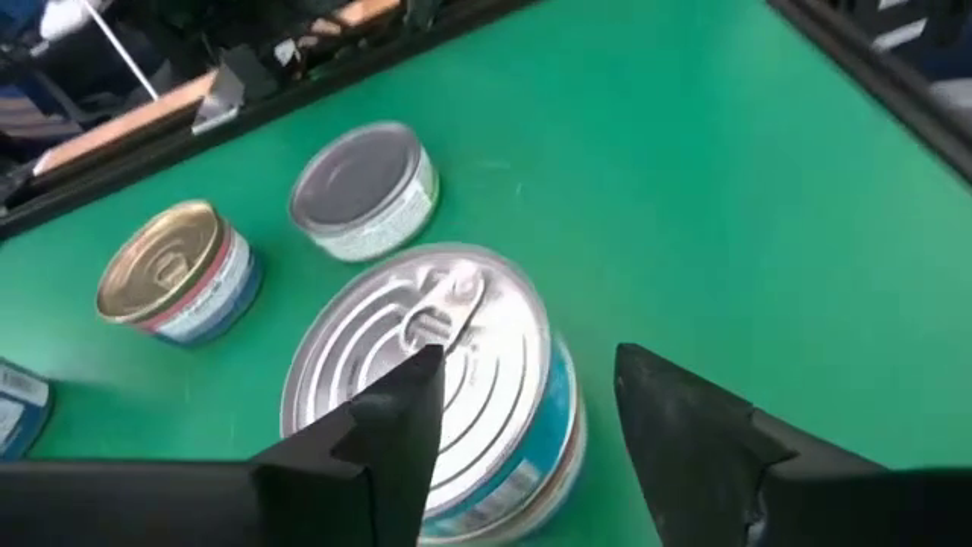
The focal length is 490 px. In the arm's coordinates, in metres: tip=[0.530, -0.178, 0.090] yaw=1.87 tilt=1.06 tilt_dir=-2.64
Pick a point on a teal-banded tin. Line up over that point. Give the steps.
Teal-banded tin: at (489, 383)
Where the gripper would land: (569, 417)
Error right in the image ~ -0.018 m
Error up in the image ~ 0.008 m
Image right, in the arm's axes = (cos(yaw), sin(yaw)) = (cos(1.87), sin(1.87)) = (-0.295, 0.956)
Image up, in the arm's axes = (-sin(yaw), cos(yaw)) = (-0.956, -0.295)
Move = error right * image right + error up * image up = -0.018 * (-0.295, 0.956) + 0.008 * (-0.956, -0.295) = (-0.002, -0.020) m
Target = tip + move = (0.530, -0.178) + (-0.002, -0.020) = (0.528, -0.198) m
Distance to move = sqrt((-0.002)**2 + (-0.020)**2) = 0.02010 m
Lined up to begin with (within 0.02 m)? 0.02010 >= 0.02, so no
